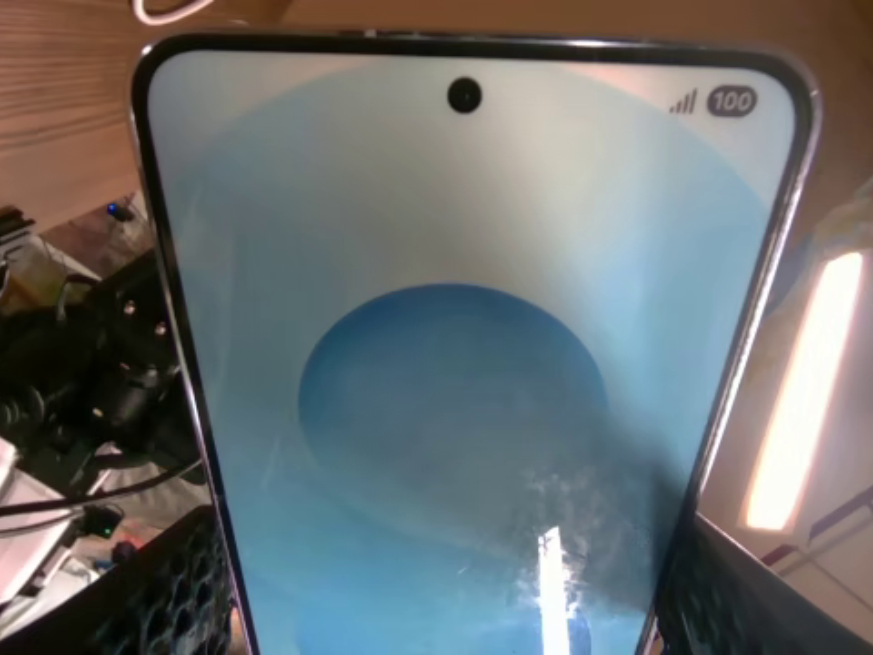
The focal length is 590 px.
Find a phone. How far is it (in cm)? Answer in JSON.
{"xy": [471, 215], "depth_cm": 6.6}
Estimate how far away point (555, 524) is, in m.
0.087
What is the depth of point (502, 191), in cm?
6.4
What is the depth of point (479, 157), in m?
0.063
